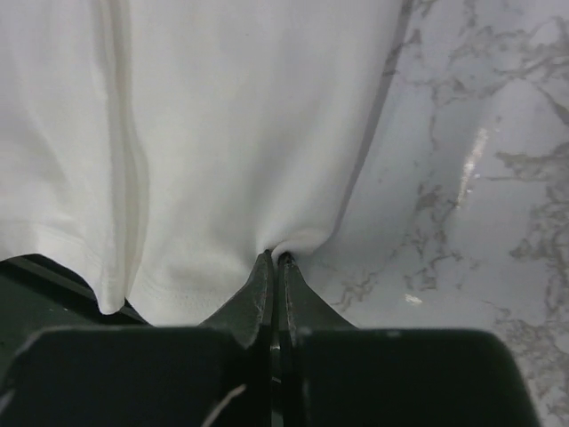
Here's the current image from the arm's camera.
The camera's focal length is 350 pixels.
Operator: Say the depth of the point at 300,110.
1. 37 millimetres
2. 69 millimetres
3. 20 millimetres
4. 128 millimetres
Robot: 4
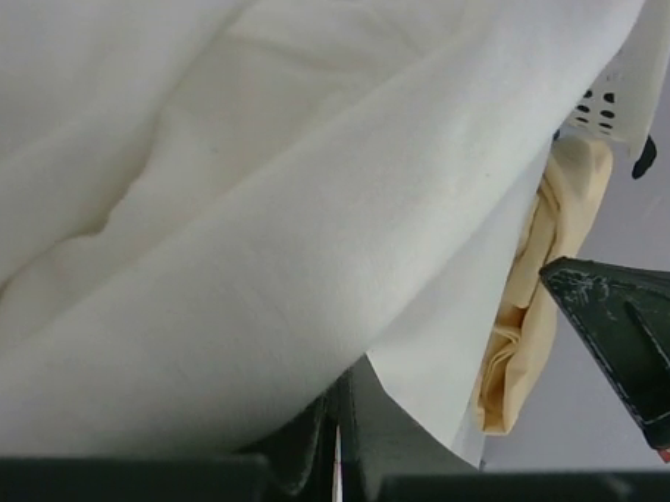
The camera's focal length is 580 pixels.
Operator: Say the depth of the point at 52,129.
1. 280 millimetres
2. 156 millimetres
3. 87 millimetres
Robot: 3
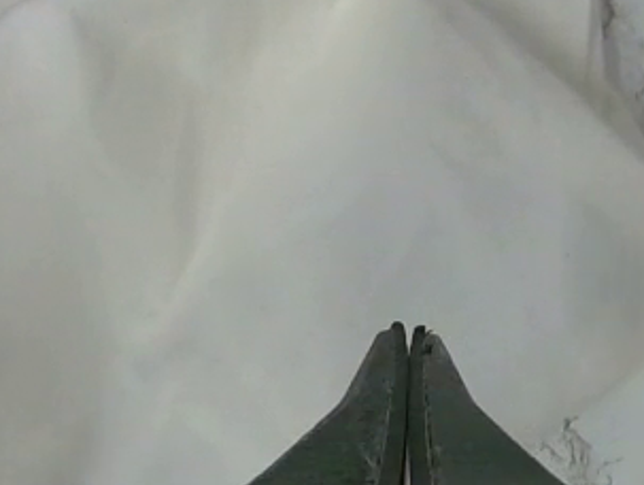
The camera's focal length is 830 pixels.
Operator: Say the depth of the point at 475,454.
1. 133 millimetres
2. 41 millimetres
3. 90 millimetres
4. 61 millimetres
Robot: 3
